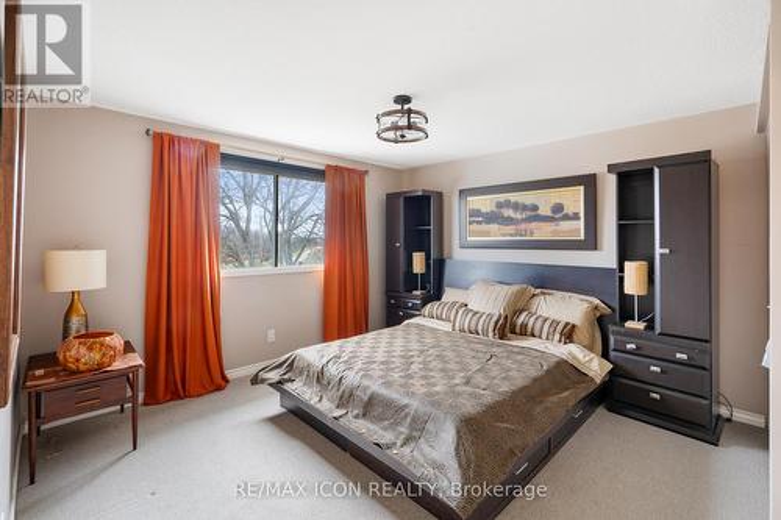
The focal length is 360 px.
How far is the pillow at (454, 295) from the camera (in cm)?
408.6
